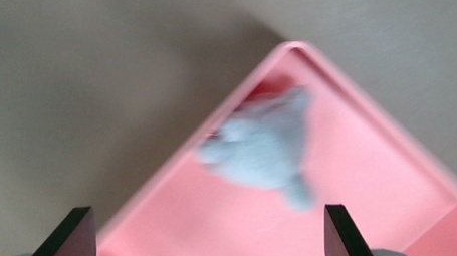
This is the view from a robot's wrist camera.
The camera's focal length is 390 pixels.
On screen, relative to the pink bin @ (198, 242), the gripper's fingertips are higher.
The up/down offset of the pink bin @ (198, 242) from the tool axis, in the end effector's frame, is 14.7 centimeters down.
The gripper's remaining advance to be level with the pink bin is 22.6 centimeters.
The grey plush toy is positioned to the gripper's right.
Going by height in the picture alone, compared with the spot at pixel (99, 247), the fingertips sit higher.
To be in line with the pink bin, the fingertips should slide 2.6 centimeters to the left.
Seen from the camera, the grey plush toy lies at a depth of 30.3 centimeters.
